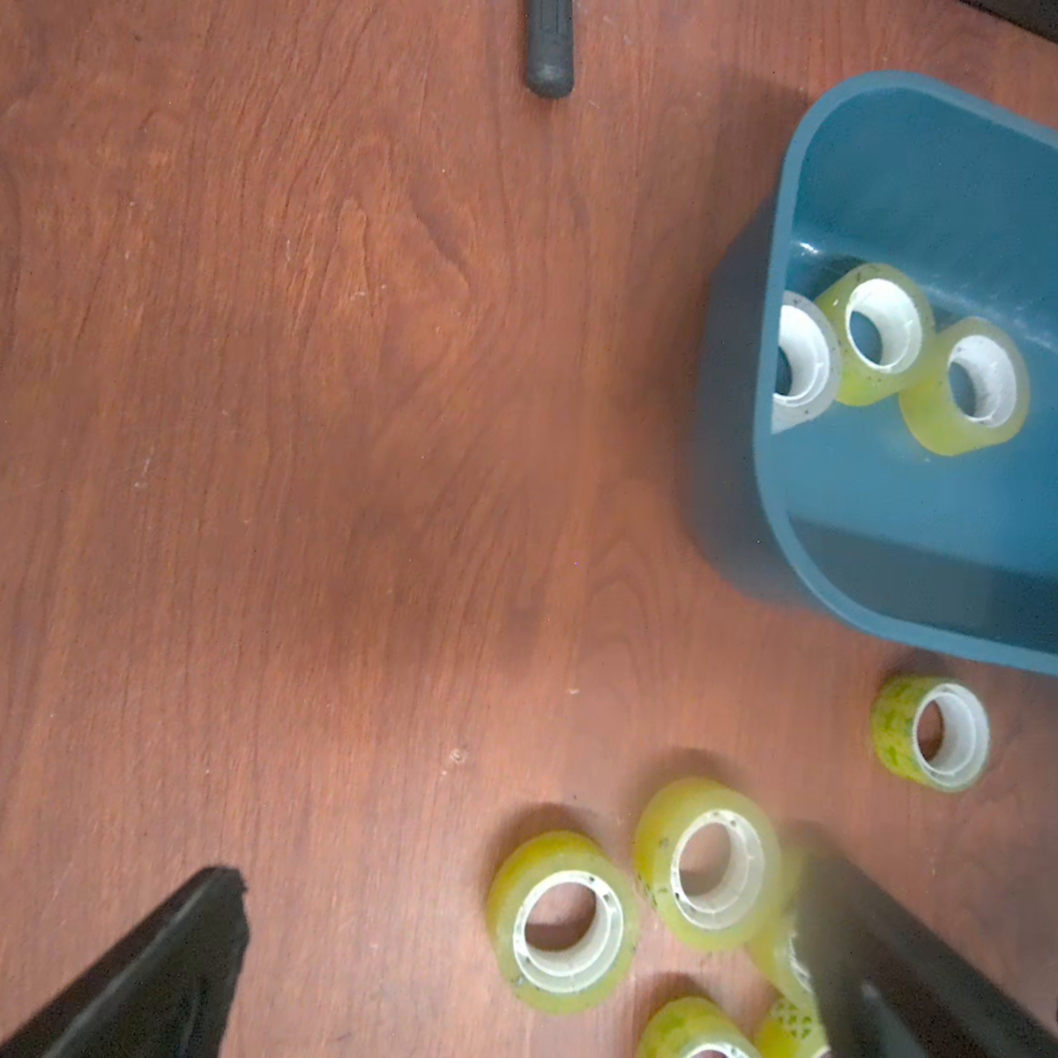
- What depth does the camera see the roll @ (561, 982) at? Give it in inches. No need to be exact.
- Depth: 7 inches.
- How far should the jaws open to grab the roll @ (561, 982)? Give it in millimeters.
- About 47 millimeters across.
